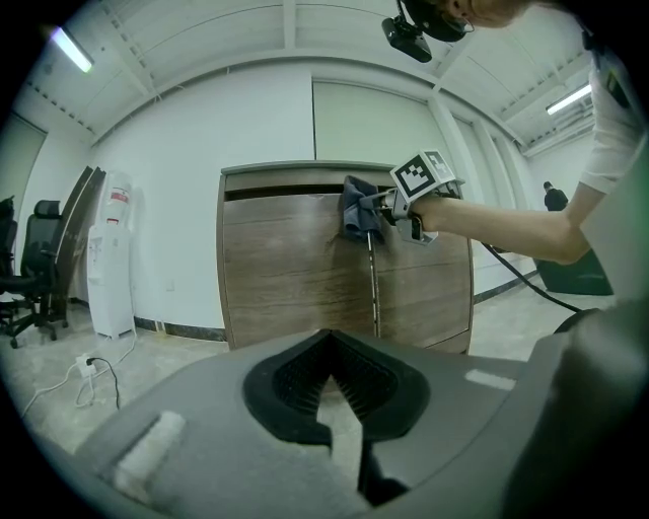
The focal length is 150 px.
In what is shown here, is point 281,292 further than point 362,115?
No

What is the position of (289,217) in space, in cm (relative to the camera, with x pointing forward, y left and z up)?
(35.0, 8.5, 9.1)

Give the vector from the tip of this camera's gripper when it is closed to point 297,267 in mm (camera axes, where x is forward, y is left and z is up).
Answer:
(237, 72, 27)

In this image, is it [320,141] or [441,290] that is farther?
[320,141]

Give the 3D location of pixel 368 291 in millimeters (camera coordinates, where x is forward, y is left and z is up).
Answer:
(364, -106, -88)

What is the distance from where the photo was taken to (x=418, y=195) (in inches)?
8.31

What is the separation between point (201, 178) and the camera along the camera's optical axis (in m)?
0.825

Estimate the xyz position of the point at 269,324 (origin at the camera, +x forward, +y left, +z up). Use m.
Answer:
(0.332, 0.133, -0.164)

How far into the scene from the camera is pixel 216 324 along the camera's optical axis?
31.22 inches

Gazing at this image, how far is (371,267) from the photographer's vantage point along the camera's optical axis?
36.7 centimetres

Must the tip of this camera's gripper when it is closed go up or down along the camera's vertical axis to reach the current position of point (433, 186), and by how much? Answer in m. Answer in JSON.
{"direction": "up", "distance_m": 0.158}

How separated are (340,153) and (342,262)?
1.110 meters

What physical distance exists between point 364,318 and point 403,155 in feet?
4.813

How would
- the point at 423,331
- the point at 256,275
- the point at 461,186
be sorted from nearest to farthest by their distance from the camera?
1. the point at 256,275
2. the point at 423,331
3. the point at 461,186

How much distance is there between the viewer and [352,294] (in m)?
0.359

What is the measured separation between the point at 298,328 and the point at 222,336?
0.810 m

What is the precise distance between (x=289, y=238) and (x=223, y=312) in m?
0.244

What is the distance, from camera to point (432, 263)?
38.5cm

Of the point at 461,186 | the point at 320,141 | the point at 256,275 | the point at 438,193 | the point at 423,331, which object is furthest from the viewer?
the point at 320,141

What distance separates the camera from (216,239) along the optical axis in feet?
1.065

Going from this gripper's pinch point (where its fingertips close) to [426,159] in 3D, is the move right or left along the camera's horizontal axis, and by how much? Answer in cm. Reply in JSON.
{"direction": "right", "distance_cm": 14.4}

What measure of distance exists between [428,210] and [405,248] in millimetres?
165

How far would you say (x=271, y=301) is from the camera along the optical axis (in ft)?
1.102

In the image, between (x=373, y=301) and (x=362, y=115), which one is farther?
(x=362, y=115)

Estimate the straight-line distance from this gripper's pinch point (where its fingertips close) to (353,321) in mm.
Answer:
277

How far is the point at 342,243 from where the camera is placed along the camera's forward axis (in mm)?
362

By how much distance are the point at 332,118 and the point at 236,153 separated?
2.932 feet
